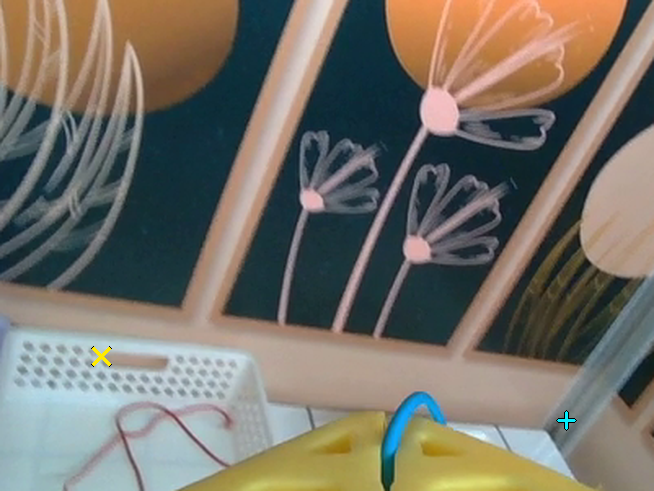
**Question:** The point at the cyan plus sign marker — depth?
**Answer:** 98.4 cm

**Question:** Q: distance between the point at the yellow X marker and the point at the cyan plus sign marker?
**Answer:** 69.0 cm

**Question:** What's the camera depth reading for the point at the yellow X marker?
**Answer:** 68.1 cm

